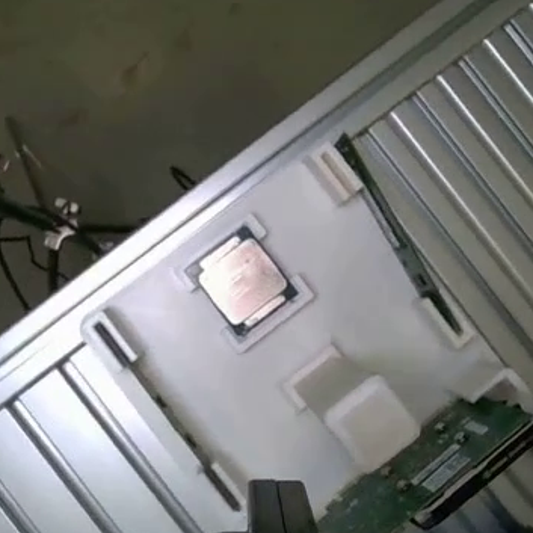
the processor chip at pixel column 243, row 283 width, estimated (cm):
4.5
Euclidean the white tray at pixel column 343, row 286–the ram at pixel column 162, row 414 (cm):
13.3
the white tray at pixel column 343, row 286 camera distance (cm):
36.7
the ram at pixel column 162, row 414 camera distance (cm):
34.1
